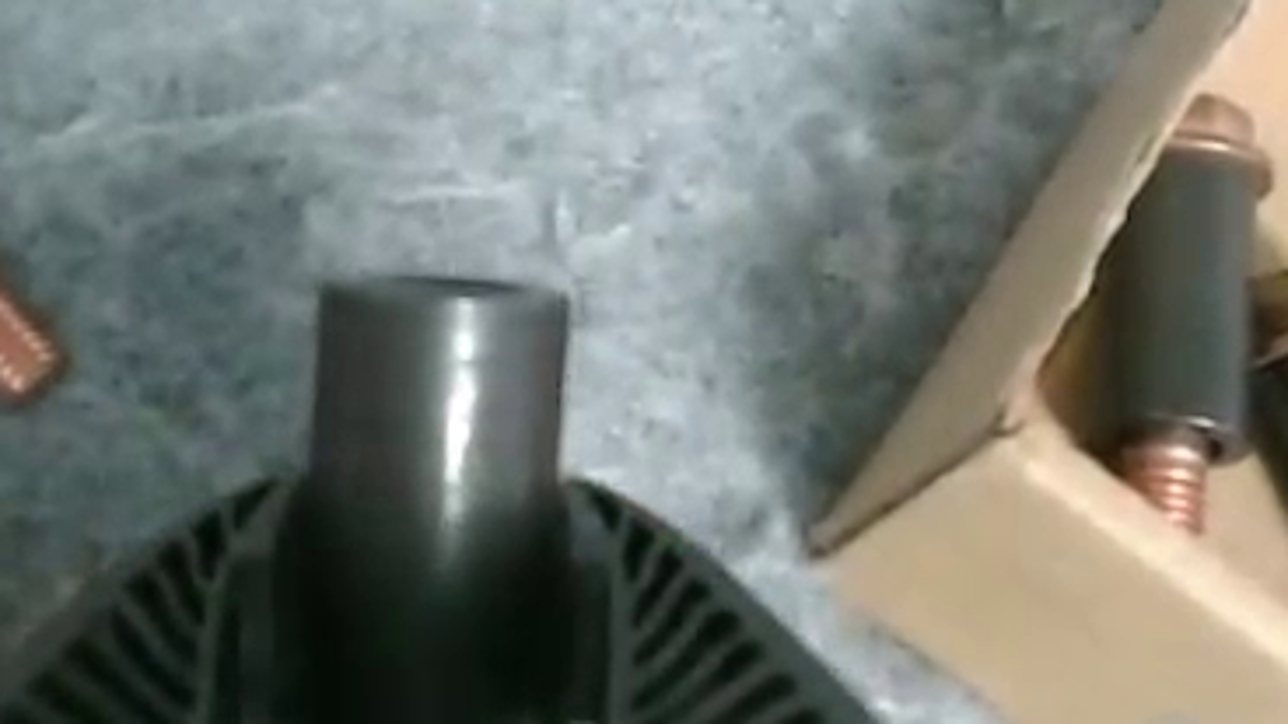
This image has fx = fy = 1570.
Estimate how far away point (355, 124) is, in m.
0.189
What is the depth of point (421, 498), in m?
0.115
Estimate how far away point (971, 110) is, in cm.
20.3
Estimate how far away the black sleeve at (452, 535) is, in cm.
12.0
